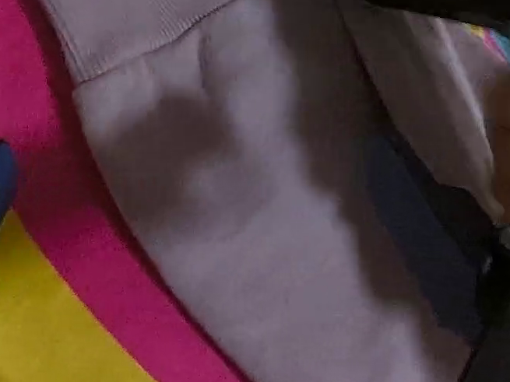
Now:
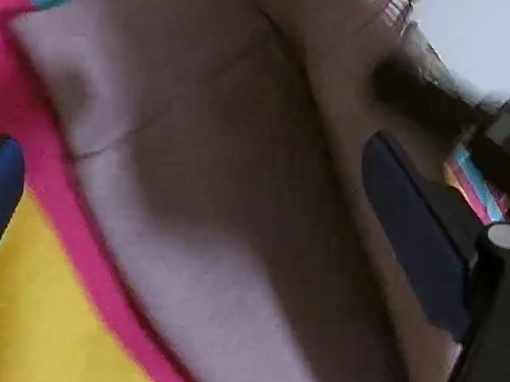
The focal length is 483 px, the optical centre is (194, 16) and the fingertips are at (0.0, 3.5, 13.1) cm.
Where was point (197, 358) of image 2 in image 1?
[227, 326]
